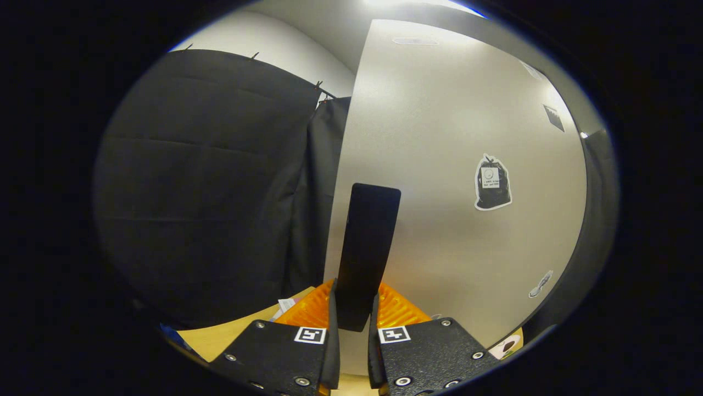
how much further is the spot at pixel (302,231) than the spot at pixel (210,136) from the cam
Answer in inches. No need to be exact.

Roughly 14 inches farther from the camera.

how far the spot at pixel (338,107) from the spot at pixel (446,196)
Answer in inches. No need to be exact.

About 49 inches, straight-line.

Camera-to-spot at pixel (451,226) range? Answer in inches. No need to be exact.

The depth is 6 inches.

depth from camera for the spot at pixel (417,275)
Answer in inches. No need to be exact.

Approximately 6 inches.

What's the depth of the spot at pixel (446,196) in this frame? Answer in inches. No need to be exact.

Depth: 6 inches.

